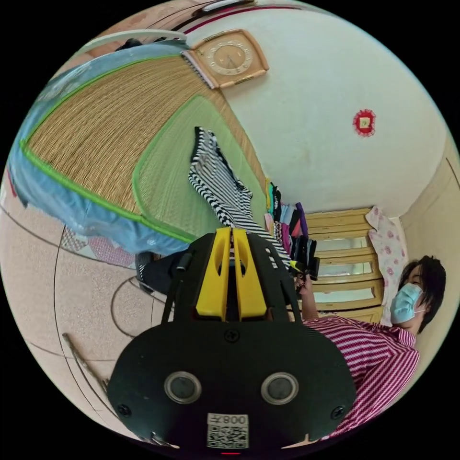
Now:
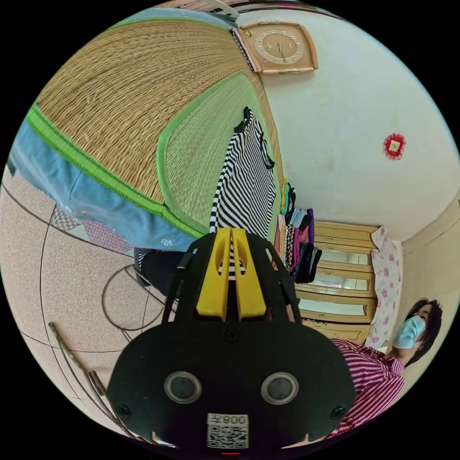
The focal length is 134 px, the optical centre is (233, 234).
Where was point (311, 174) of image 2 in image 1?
[291, 169]
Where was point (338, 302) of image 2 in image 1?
[344, 289]
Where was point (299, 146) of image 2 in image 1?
[272, 146]
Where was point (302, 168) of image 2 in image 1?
[281, 166]
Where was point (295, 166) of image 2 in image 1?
[274, 165]
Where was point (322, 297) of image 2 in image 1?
[327, 287]
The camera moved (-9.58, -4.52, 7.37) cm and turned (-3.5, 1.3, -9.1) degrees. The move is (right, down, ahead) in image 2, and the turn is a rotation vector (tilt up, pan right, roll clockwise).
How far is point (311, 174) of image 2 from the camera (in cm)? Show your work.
In image 1: (291, 169)
Lens distortion: too large to triangulate
Estimated depth ≈ 111.3 cm
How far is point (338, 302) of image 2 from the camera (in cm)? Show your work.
In image 1: (344, 289)
Lens distortion: too large to triangulate
Estimated depth ≈ 133.9 cm
